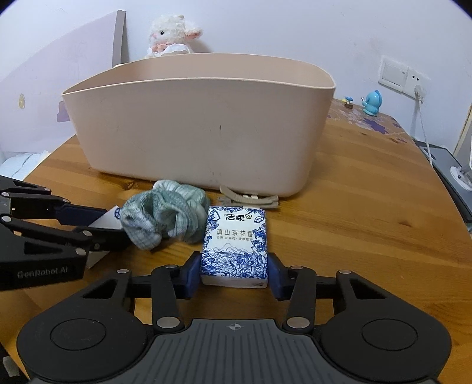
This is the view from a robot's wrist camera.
[INFO] the wall socket located at <395, 75> range from camera: 425 mm.
[INFO] the blue-patterned tissue pack or the blue figurine located at <372, 102> farther away: The blue figurine.
[INFO] the blue-patterned tissue pack real width: 42 mm.
